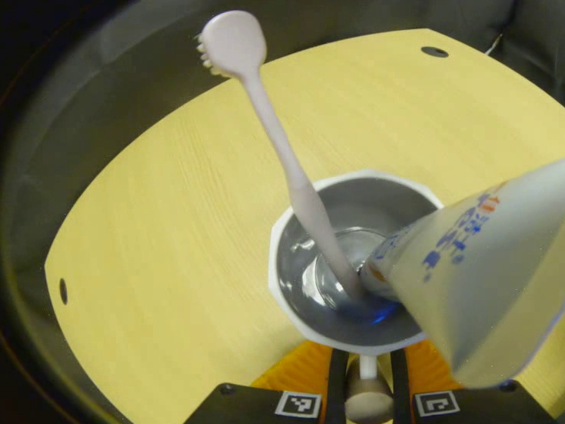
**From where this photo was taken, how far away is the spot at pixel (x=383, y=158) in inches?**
10.0

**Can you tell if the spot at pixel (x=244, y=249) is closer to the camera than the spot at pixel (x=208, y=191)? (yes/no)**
yes

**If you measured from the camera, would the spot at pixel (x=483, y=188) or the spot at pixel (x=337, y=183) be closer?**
spot at pixel (x=337, y=183)

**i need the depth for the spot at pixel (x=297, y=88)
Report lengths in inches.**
13.5

